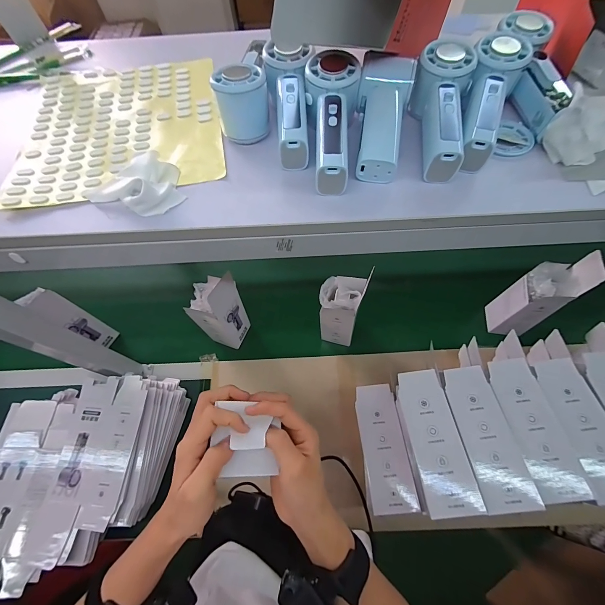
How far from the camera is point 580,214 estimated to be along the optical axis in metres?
0.296

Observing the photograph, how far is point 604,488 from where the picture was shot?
1.262 feet

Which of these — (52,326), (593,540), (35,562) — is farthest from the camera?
(593,540)

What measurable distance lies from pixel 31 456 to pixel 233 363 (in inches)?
15.80

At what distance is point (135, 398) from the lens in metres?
0.574

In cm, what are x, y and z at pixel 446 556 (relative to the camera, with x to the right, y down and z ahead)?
(60.1, 105.6, 122.9)

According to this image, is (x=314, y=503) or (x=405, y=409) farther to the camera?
(x=405, y=409)

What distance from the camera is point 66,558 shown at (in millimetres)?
474

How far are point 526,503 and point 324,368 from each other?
410mm

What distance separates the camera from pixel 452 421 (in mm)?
439

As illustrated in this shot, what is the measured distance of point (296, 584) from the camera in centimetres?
29.3

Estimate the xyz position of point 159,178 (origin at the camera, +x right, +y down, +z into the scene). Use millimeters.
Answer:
(-154, -134, 319)

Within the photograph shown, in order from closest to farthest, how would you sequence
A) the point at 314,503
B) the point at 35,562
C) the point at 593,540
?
the point at 314,503, the point at 35,562, the point at 593,540

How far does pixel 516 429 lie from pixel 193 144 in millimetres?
583

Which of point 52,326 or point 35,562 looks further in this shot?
point 52,326

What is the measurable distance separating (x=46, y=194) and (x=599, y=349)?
0.831 metres

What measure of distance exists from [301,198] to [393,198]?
0.097 meters

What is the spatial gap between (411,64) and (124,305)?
2.529 ft

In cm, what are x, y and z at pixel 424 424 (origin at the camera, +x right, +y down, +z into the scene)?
(18.2, 18.1, 44.0)

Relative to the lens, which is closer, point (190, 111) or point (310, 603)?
point (310, 603)

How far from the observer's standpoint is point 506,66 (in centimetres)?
30.5

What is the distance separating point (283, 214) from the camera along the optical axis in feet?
1.003

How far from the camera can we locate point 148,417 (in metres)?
0.570
